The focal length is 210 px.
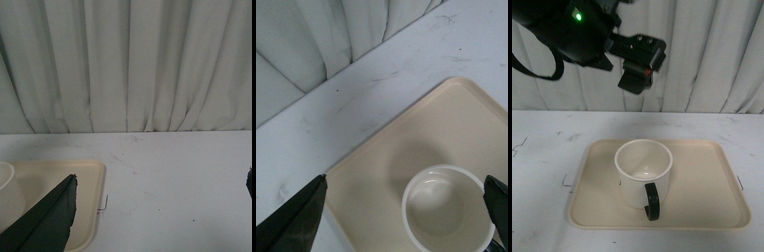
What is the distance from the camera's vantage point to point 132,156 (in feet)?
1.736

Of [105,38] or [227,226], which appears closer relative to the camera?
[227,226]

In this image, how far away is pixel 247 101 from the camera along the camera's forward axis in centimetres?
55.0

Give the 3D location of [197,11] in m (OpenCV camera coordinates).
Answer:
(0.150, -0.239, 0.429)

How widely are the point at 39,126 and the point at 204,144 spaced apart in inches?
18.67

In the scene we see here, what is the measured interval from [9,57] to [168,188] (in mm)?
478

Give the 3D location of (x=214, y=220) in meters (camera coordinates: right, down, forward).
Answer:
(0.158, 0.169, 0.361)

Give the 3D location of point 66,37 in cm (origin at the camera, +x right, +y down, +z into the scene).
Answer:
(-13.0, -19.6, 46.7)

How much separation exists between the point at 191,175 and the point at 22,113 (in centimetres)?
47.8

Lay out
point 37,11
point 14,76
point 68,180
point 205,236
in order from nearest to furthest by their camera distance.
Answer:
point 68,180
point 205,236
point 37,11
point 14,76

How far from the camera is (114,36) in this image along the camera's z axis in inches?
18.36

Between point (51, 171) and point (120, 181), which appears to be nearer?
point (120, 181)

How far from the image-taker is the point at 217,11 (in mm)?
427

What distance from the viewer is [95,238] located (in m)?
0.343

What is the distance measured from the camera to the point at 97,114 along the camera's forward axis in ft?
1.918

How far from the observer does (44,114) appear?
0.585 metres

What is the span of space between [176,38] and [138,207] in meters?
0.379

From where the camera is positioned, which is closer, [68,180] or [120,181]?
[68,180]

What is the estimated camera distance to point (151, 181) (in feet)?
1.475

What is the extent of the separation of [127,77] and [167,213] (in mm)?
325

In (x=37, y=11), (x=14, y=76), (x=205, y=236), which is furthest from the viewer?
(x=14, y=76)

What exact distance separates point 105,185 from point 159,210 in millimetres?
127

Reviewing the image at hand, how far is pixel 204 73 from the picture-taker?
0.502 m
